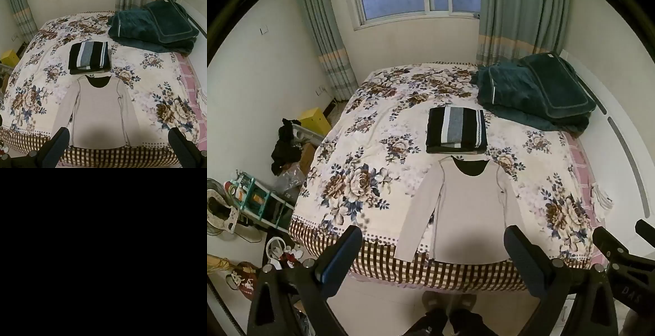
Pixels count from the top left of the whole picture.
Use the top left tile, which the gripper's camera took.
Query: What's the z-distance of point x=105, y=8 from the camera?
Result: 141.1 cm
Query: What's the z-distance of point x=125, y=81 from the camera?
Result: 57.5 cm
Query: What's the z-distance of point x=149, y=118 from the camera?
Result: 46.4 cm
Query: What's the z-distance of point x=125, y=142 from the camera?
Result: 42.5 cm
Query: What's the z-distance of point x=162, y=106 from the camera?
Result: 49.0 cm
